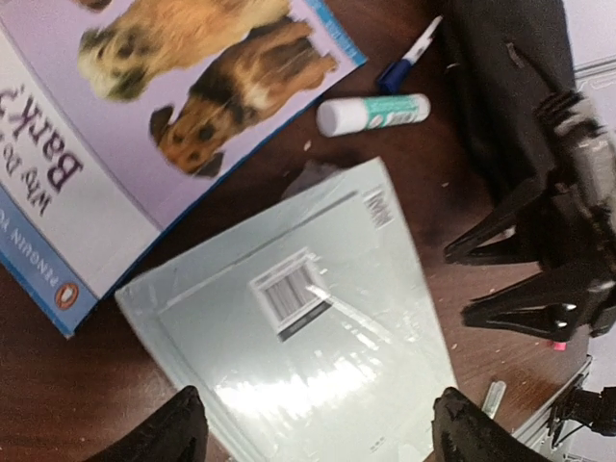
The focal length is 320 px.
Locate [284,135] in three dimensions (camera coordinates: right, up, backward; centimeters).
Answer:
(-1.7, 5.7, -16.8)

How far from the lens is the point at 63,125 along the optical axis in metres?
0.104

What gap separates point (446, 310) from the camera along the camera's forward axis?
235mm

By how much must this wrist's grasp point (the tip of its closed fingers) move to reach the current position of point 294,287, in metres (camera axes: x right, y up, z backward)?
(-0.011, 0.032, -0.054)

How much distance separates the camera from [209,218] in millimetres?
147

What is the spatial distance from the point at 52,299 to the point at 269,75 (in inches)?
5.97

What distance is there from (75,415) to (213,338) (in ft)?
0.276

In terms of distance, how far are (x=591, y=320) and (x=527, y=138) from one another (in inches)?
5.57

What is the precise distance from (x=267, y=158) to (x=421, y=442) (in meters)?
0.217

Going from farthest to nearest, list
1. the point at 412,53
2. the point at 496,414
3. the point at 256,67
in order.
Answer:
the point at 496,414
the point at 412,53
the point at 256,67

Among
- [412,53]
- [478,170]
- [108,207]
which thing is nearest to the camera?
[108,207]

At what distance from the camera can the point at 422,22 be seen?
0.237 meters

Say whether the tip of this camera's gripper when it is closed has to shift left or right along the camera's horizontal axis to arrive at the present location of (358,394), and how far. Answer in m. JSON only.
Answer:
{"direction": "right", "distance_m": 0.022}

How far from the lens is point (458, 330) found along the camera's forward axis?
24.4 cm

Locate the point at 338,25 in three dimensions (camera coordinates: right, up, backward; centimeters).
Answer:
(1.5, 14.7, -18.8)

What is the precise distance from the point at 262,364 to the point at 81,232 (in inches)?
3.88

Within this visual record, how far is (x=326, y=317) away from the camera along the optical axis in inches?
6.12

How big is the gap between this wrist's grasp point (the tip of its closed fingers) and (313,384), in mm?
61

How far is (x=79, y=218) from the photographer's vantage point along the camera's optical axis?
0.365ft

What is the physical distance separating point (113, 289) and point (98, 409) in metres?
0.062

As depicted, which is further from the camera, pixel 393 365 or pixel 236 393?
pixel 393 365

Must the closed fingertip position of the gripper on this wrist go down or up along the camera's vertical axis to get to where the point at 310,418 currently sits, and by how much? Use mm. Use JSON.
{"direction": "down", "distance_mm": 38}

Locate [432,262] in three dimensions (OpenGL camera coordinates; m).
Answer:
(0.085, -0.016, -0.226)

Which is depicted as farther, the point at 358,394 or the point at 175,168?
the point at 358,394

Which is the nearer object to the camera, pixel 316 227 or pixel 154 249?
pixel 154 249

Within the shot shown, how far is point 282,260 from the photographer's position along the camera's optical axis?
0.145m

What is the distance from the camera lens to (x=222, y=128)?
5.73 inches
